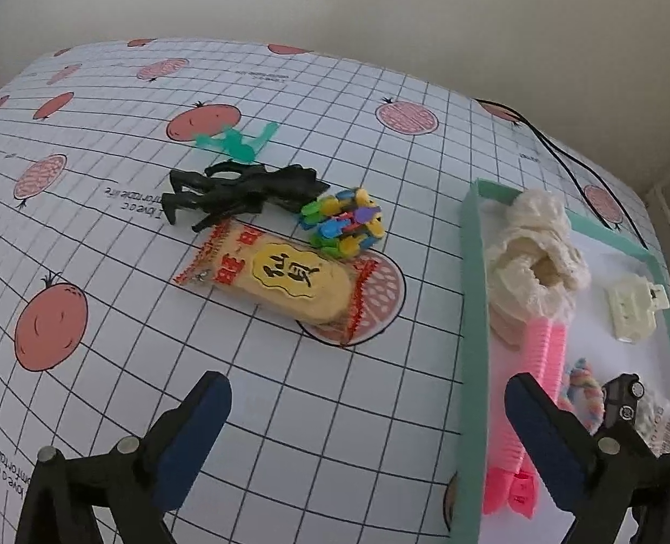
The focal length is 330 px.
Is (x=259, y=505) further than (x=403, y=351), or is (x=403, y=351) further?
(x=403, y=351)

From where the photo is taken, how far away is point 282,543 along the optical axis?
0.379 ft

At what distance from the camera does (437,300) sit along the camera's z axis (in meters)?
0.20

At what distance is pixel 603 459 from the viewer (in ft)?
0.17

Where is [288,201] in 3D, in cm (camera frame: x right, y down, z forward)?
(-2.9, -4.3, 20.2)

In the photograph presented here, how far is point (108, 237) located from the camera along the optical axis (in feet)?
0.63

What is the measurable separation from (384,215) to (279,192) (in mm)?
75

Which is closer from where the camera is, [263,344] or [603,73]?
[263,344]

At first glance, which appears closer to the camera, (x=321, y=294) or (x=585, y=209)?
(x=321, y=294)

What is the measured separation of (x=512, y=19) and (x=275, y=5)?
13.81 inches

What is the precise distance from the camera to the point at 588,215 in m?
0.27

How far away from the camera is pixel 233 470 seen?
0.13 m

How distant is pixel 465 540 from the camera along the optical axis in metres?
0.10

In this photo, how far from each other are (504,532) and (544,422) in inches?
4.43

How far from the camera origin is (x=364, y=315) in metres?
0.18

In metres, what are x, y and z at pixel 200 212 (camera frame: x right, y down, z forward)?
(-0.091, -0.041, 0.210)

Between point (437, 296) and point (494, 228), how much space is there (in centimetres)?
8.0

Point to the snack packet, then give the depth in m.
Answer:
(286, 277), 0.162 m
